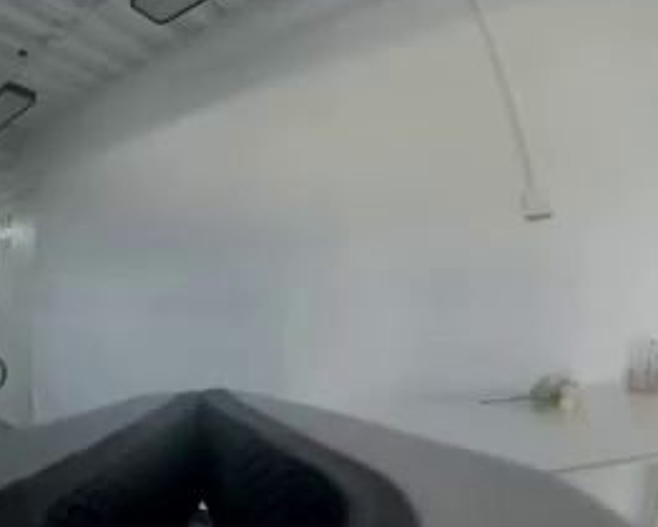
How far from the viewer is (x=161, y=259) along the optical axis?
5.950ft

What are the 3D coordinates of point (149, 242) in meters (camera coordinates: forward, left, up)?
(1.848, 0.937, 0.097)

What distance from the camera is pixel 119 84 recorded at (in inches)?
81.69

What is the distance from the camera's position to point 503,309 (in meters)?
1.305

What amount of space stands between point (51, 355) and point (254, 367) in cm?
161.4

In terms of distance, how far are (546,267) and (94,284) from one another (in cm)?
223.1

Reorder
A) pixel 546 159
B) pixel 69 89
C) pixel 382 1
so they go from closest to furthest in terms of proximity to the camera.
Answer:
pixel 546 159
pixel 382 1
pixel 69 89

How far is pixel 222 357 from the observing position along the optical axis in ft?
5.408

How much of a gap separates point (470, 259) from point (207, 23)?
1.811 metres

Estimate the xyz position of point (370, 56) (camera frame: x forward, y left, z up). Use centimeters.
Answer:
(149.6, -21.5, 85.2)

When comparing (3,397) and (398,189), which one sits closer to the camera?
(398,189)

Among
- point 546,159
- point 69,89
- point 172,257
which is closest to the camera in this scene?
point 546,159

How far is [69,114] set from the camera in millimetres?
2280

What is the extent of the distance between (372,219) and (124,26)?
5.661ft

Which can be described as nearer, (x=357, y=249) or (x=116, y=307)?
(x=357, y=249)

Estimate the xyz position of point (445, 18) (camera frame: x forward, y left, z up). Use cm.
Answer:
(139.0, -52.8, 94.6)

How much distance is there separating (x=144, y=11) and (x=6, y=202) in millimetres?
2639

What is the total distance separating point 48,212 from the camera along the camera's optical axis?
2.244 m

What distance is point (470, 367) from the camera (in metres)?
1.327

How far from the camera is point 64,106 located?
2.270 metres

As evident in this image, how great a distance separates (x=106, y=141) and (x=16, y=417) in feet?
7.565

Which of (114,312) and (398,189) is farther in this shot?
(114,312)

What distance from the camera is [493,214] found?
1.330 meters
